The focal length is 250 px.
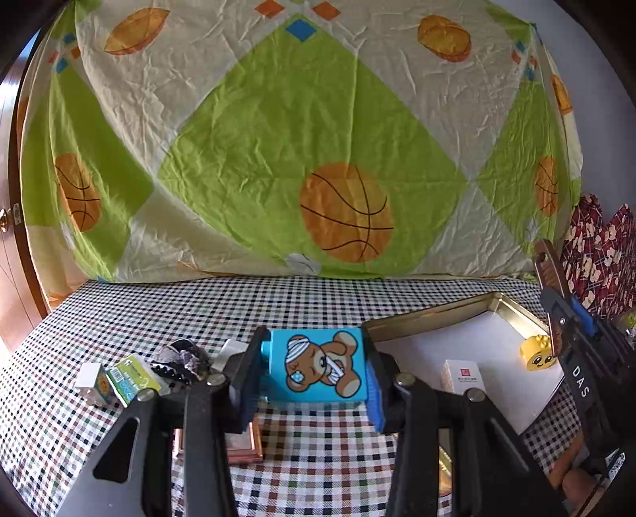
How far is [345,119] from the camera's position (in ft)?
1.002

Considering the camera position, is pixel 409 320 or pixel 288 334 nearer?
pixel 288 334

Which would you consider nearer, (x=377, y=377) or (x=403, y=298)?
(x=377, y=377)

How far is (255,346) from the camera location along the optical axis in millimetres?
96

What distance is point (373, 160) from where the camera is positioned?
1.104 ft

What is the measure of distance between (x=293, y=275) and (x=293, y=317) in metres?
0.115

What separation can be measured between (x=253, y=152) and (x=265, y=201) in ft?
0.252

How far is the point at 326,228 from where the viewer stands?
37.4cm

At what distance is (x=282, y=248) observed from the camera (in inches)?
15.60

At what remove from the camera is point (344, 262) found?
1.339 feet

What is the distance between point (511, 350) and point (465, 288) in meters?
0.193

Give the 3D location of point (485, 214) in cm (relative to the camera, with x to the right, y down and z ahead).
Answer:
(35.4, -11.6, 39.1)

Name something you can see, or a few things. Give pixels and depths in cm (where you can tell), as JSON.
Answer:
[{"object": "wooden door", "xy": [8, 239]}, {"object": "green-and-white carton", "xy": [133, 376], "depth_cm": 18.6}, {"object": "white block", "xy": [90, 382]}, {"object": "small white box", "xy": [463, 376], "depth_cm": 20.0}, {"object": "basketball-print sheet", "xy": [318, 159], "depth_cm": 32.9}, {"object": "bandaged bear", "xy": [318, 368], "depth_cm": 9.1}]

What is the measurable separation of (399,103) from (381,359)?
38.3 cm

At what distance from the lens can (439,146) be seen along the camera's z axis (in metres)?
0.332

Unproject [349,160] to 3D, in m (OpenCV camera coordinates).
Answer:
(0.058, -0.166, 0.333)

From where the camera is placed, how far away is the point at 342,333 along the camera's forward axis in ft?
0.328

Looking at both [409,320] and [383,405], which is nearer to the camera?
[383,405]
